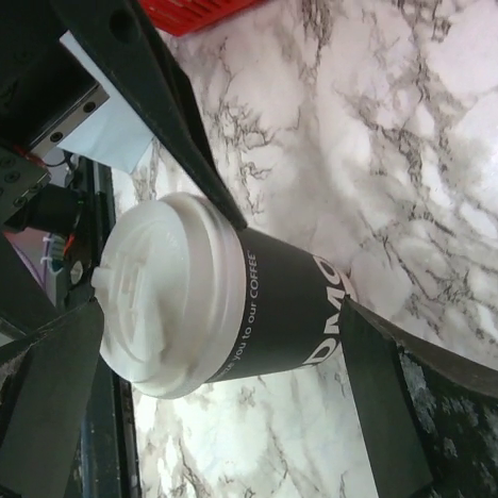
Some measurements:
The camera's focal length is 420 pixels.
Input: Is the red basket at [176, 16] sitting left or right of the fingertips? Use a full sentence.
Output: Measured against the claw, the red basket at [176, 16] lies left.
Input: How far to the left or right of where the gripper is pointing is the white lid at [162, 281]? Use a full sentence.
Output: The left/right gap between the gripper fingers and the white lid at [162, 281] measures 2.3 centimetres to the left.
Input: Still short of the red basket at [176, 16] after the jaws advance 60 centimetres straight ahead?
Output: no
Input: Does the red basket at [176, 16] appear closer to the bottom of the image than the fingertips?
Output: No.
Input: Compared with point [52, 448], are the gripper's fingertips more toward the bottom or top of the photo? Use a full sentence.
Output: The gripper's fingertips are nearer the top of the photo than point [52, 448].
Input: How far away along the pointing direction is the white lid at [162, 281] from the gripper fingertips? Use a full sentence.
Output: The white lid at [162, 281] lies ahead of the gripper tips, along the gripper axis, by 1.8 centimetres.
